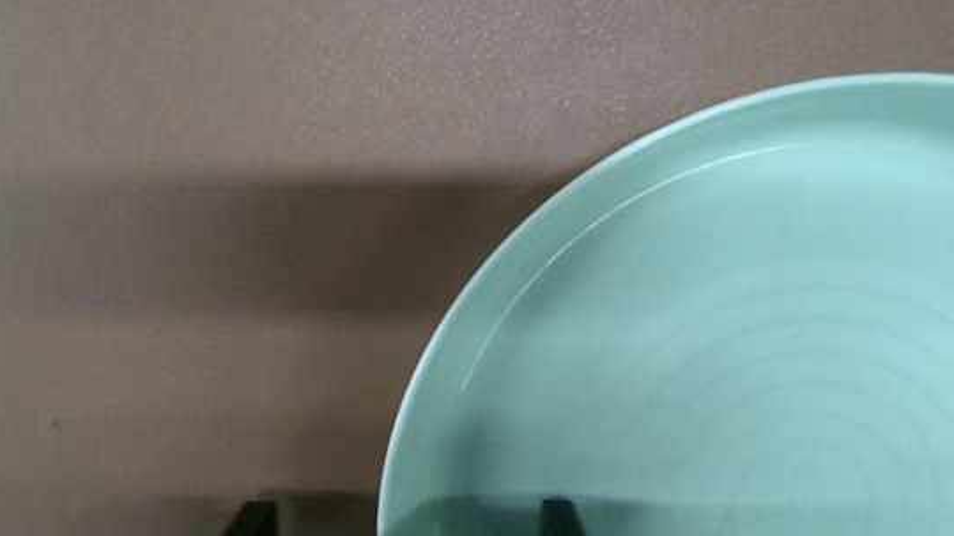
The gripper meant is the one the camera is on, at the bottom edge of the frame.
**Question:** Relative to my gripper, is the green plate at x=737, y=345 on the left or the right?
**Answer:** My answer: right.

